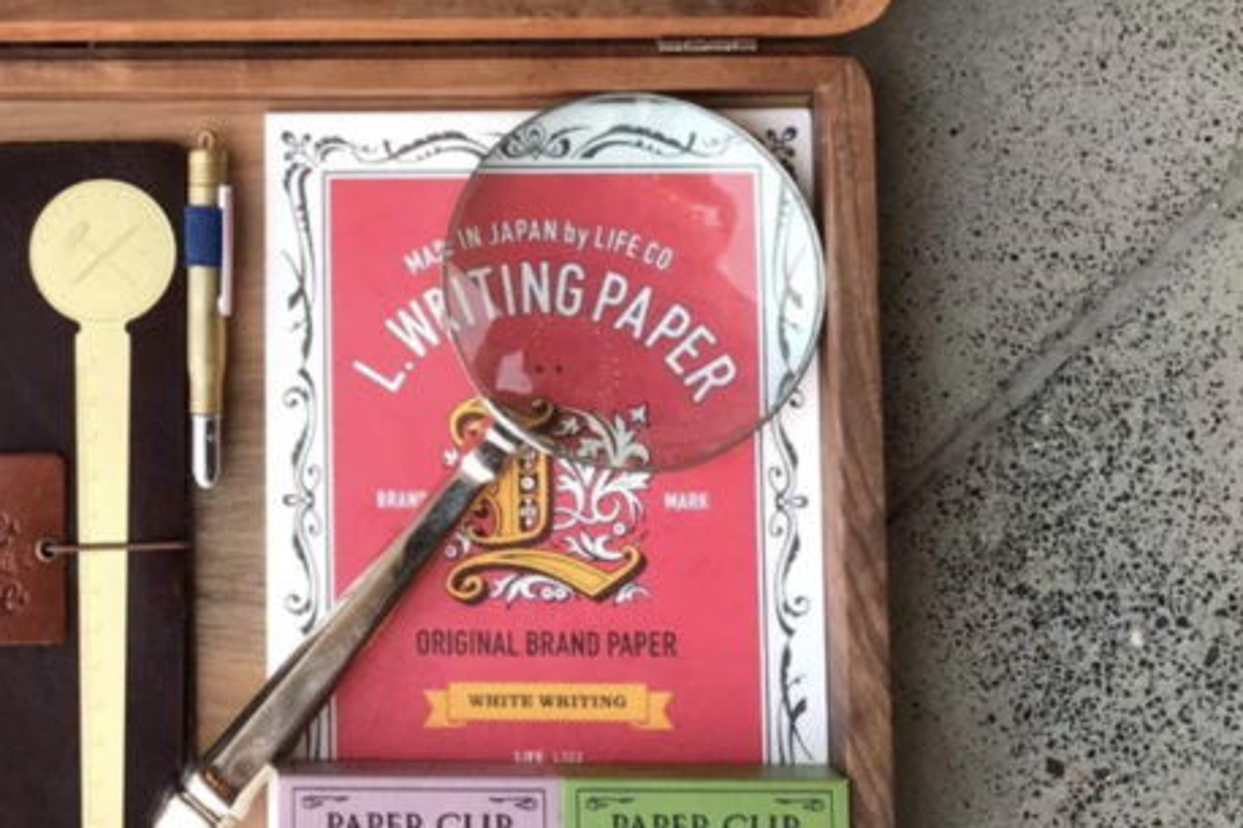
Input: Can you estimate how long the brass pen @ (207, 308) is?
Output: About 9 cm, I think.
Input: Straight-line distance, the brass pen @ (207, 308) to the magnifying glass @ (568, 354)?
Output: Estimated: 10 cm.
